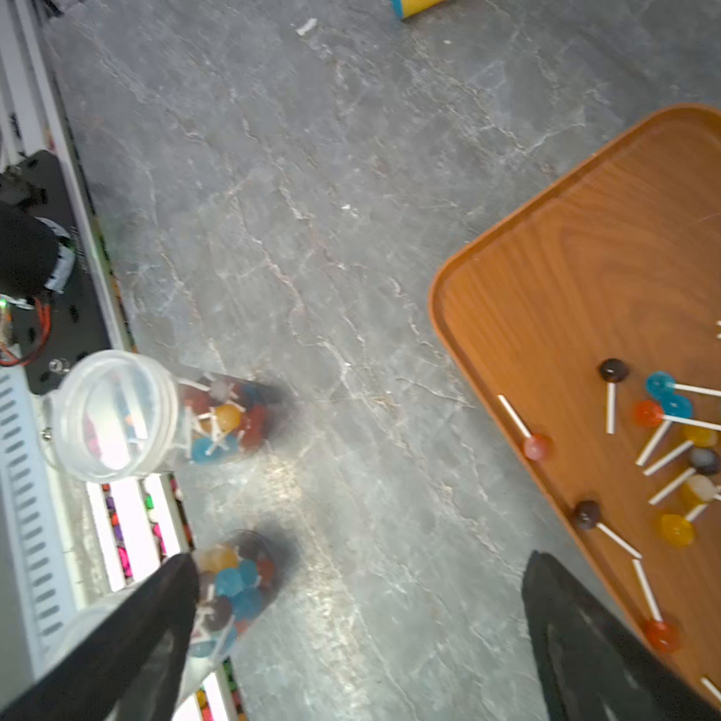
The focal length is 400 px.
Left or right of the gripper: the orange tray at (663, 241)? right
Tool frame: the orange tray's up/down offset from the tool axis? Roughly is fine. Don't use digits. up by thirty-one millimetres
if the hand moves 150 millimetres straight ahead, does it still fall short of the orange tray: yep
